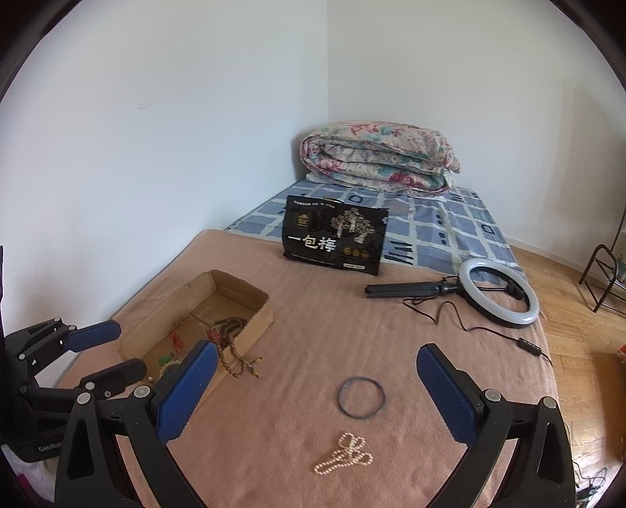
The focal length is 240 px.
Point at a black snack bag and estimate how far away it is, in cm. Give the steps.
Location: (331, 233)
Edge pixels: (282, 225), (382, 242)
Span in the image = sqrt((382 - 282)**2 + (242 - 225)**2) = 101 px
Physical span ~ 23.2 cm
Depth = focal length * physical span / span in the image = 240 * 23.2 / 101 = 55.1 cm
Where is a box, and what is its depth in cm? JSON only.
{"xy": [216, 295], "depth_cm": 48.1}
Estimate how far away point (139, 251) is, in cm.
48.9
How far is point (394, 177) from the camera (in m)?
0.997
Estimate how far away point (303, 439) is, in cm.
26.5
